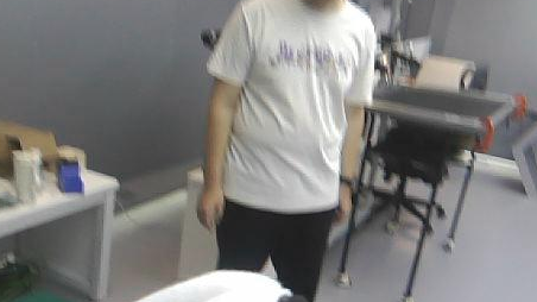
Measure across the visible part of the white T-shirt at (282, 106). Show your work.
Actual span ≈ 50.8 cm
Endpoints: (255, 206), (309, 7)
Apparent span = √((309 - 255)² + (206 - 7)²) = 206 px
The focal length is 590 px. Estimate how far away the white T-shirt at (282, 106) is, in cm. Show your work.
Distance = focal length × actual span / apparent span = 590 × 50.8 / 206 = 145.5 cm
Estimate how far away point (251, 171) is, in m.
1.491
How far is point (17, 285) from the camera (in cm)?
259.9
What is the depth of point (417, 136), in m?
3.200
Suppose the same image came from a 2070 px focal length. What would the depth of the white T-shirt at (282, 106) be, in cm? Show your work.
Distance = focal length × actual span / apparent span = 2070 × 50.8 / 206 = 510.5 cm
